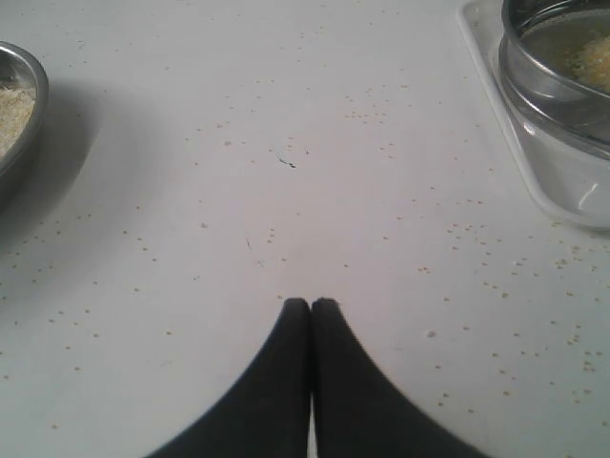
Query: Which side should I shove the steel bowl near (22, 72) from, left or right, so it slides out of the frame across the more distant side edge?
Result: Left
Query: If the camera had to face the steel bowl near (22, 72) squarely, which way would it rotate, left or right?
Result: Left
